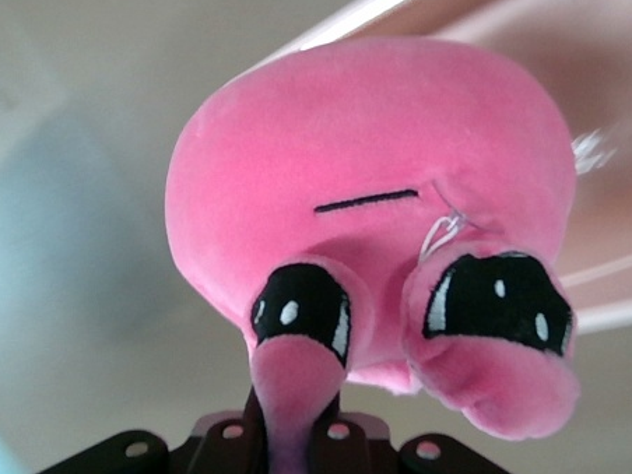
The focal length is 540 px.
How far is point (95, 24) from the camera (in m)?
0.562
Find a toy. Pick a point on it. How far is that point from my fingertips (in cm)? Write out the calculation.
Where the fingertips would meet: pixel (303, 393), depth ≈ 16.4 cm
Toy: pixel (368, 197), depth ≈ 18.5 cm
Ahead = object depth − fingertip depth = 18.5 − 16.4 = 2.1 cm
Right of the fingertips ≈ 2.1 cm
Down from the fingertips ≈ -5.9 cm
Distance = √(ahead² + right² + down²) = √(2.1² + 2.1² + (-5.9)²) = 6.6 cm
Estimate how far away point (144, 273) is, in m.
0.701
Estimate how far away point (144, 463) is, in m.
0.107
